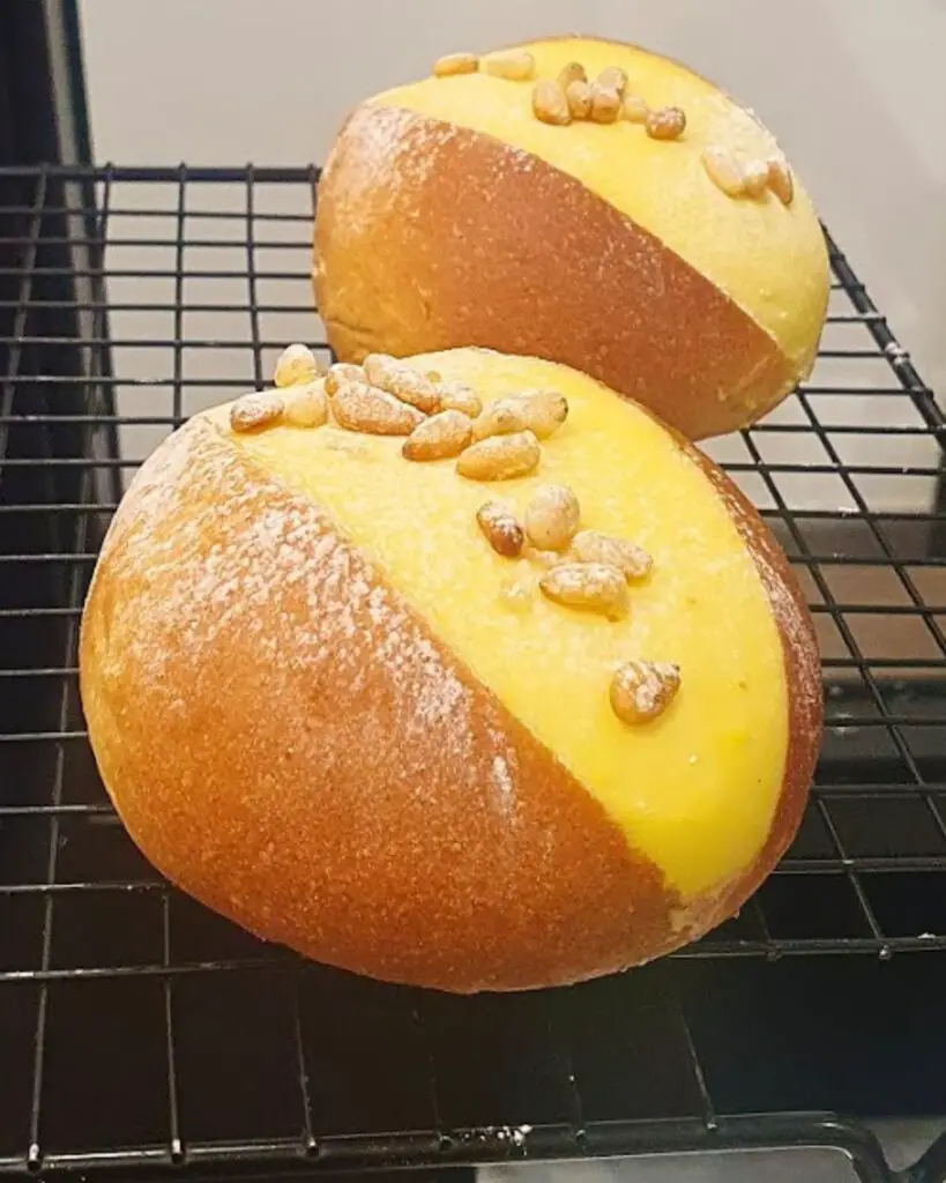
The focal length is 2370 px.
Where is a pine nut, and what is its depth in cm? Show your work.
Position in the image: (588, 588)
Edge pixels: (542, 578), (627, 597)
Size in the image = √((627 - 542)² + (597 - 578)²) = 87 px
Physical size ≈ 1.2 cm
Distance = focal length · physical size / size in the image = 2370 · 1.2 / 87 = 32.7 cm
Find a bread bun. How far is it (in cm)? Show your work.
Position in the image: (447, 681)
Edge pixels: (87, 622), (813, 745)
Size in the image = √((813 - 87)² + (745 - 622)²) = 736 px
Physical size ≈ 10.2 cm
Distance = focal length · physical size / size in the image = 2370 · 10.2 / 736 = 32.8 cm
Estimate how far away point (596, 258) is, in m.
0.419
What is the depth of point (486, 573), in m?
0.330
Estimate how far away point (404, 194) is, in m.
0.433
